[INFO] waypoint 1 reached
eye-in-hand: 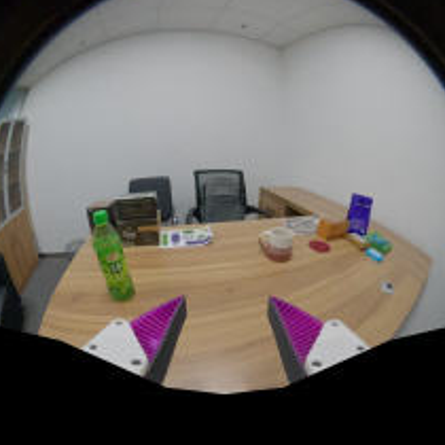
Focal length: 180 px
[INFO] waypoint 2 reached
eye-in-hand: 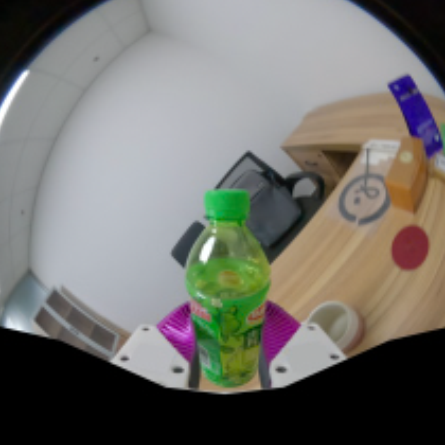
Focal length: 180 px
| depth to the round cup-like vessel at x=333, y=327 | 221 mm |
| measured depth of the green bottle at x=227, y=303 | 85 mm |
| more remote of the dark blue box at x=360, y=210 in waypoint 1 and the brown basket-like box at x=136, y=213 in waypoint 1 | The dark blue box |
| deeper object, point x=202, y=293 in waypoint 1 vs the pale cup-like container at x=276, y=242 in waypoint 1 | The pale cup-like container at x=276, y=242 in waypoint 1 |
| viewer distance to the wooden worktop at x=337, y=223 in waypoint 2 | 377 mm |
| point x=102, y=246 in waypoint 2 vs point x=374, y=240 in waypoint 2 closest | Point x=374, y=240 in waypoint 2 |
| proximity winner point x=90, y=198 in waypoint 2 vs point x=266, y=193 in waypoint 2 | Point x=266, y=193 in waypoint 2 |
